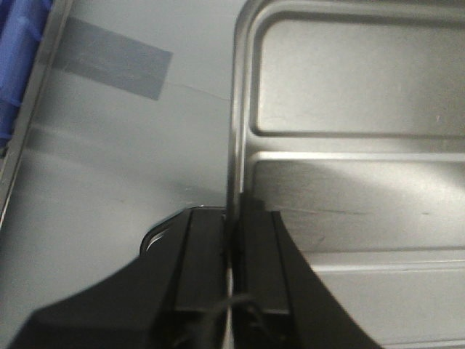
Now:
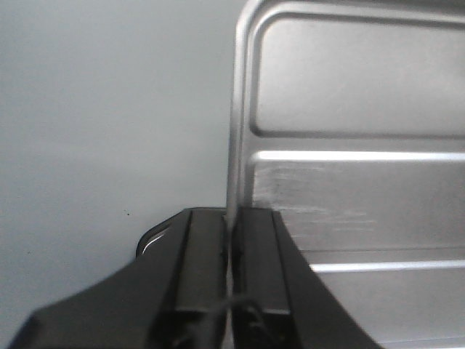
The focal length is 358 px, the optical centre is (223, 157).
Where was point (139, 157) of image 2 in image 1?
[141, 156]
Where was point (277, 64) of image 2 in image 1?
[274, 67]
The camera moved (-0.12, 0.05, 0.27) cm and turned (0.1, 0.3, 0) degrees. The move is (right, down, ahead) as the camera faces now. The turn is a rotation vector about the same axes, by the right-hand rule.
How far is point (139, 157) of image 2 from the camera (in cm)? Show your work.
In image 1: (141, 156)
Lens distortion: small
Without the rotation = (141, 156) rotated by (-0.1, -0.3, 0) degrees = (139, 157)
Disparity in x = 139 − 139 = 0 px, too small to triangulate
Depth ≈ 90.7 cm
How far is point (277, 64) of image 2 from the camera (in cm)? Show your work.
In image 1: (274, 67)
Lens distortion: small
Without the rotation = (274, 67) rotated by (-0.1, -0.3, 0) degrees = (272, 68)
Disparity in x = 272 − 277 = -5 px, too small to triangulate
Depth ≈ 12.2 cm
